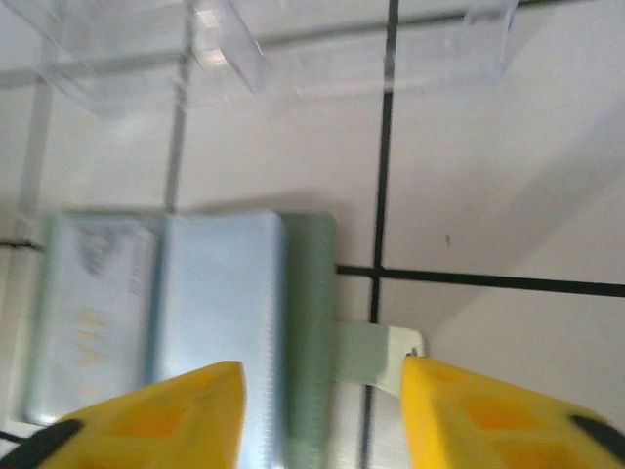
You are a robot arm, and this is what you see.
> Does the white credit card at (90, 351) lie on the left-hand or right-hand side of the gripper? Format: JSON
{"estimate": "left"}
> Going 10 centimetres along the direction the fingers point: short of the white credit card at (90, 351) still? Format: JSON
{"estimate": false}
